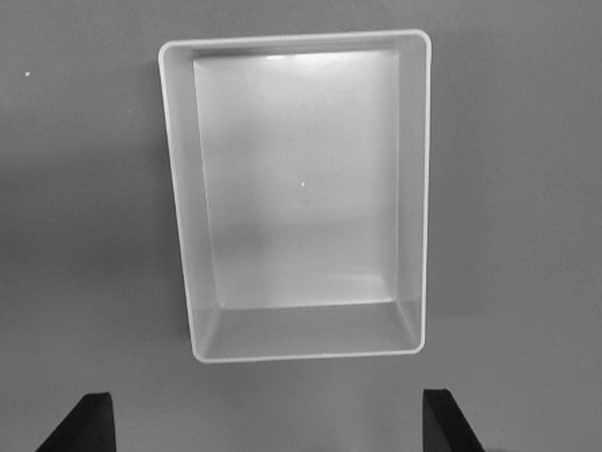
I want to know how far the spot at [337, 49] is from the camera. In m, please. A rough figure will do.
0.54 m.
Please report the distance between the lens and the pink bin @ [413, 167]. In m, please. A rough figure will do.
0.53 m.
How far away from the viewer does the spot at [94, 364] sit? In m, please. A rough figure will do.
0.66 m.
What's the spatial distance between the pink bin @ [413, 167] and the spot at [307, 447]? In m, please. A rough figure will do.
0.41 m.
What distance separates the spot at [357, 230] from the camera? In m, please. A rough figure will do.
0.61 m.
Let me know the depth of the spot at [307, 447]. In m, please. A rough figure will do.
0.70 m.
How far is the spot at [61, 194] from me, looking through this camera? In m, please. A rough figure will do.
0.59 m.
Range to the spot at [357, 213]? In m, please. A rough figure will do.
0.60 m.
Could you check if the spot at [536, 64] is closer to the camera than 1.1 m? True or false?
True.
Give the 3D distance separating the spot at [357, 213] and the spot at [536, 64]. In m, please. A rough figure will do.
0.25 m.
